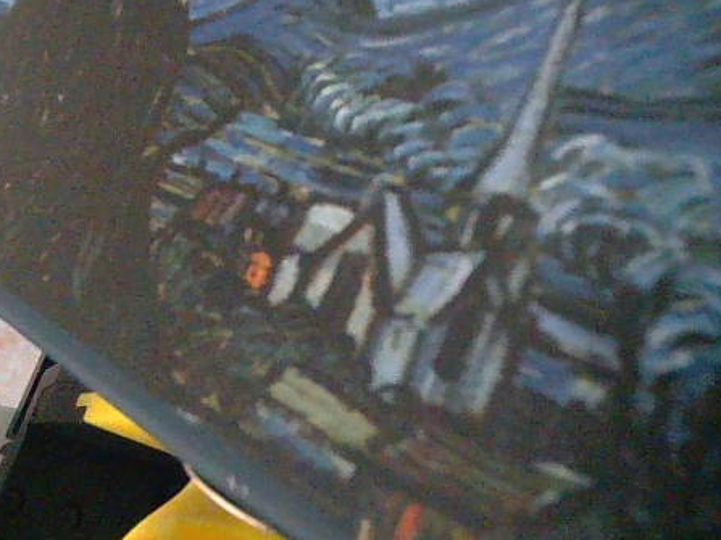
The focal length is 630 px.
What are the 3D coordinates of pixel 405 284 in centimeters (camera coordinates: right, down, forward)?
(0.5, 0.1, 6.5)

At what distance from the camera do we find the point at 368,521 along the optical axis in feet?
0.201

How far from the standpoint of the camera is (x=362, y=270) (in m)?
0.068

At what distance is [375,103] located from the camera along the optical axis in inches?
2.83

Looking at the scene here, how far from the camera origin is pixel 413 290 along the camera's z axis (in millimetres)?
65

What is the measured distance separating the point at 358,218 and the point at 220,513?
0.128 feet

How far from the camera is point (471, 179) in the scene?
0.212 ft

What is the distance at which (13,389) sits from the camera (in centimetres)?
66.4

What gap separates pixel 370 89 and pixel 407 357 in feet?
0.102

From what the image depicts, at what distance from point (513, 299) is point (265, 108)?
39 millimetres

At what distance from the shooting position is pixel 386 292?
2.60 inches

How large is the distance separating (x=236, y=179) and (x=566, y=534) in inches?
2.10

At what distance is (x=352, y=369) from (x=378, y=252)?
0.013 meters

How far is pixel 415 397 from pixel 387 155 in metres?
0.026

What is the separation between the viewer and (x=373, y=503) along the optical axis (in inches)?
2.42

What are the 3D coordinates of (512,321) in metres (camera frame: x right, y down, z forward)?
(0.014, 0.005, 0.059)

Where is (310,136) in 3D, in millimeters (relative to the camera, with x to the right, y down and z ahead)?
(-6, -16, 75)

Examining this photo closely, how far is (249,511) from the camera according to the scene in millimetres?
70
